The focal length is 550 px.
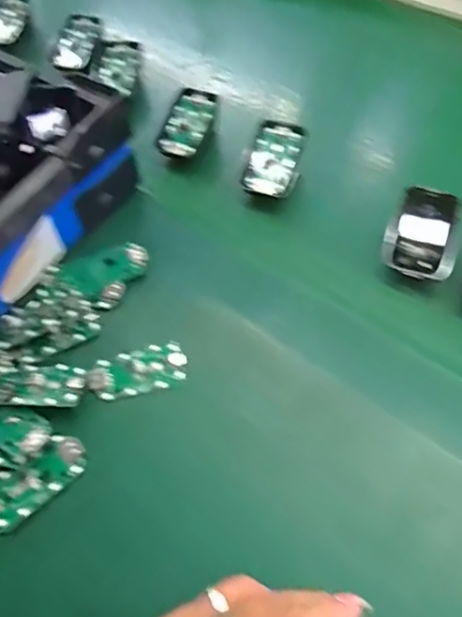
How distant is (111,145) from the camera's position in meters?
0.410

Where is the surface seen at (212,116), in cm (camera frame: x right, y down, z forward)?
(-1.7, -17.6, 49.4)

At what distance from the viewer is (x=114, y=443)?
363mm

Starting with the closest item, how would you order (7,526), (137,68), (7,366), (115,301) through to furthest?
1. (7,526)
2. (7,366)
3. (115,301)
4. (137,68)

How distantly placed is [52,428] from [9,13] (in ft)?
1.628

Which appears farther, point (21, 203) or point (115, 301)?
point (115, 301)

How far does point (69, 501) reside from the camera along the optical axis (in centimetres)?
34.9

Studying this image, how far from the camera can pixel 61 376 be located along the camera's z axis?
0.378 m

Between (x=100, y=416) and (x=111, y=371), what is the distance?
3.1cm

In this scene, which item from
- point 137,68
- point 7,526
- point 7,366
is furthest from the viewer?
point 137,68

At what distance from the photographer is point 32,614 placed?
34.1 centimetres

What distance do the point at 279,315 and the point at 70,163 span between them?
0.191 m

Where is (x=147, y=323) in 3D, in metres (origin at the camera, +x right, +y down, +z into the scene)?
(-0.062, 0.011, 0.409)

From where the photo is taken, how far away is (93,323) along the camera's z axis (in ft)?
1.310

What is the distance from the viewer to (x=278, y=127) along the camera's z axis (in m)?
0.468

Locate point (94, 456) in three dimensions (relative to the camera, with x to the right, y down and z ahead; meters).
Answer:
(-0.087, 0.093, 0.360)

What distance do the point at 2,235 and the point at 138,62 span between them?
28.5cm

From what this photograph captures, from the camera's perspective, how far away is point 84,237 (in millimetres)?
436

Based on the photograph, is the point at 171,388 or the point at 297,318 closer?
the point at 171,388

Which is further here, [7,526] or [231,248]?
[231,248]

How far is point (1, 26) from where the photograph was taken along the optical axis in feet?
1.957

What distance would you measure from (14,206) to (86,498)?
0.193m

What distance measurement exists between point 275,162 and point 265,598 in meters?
0.316
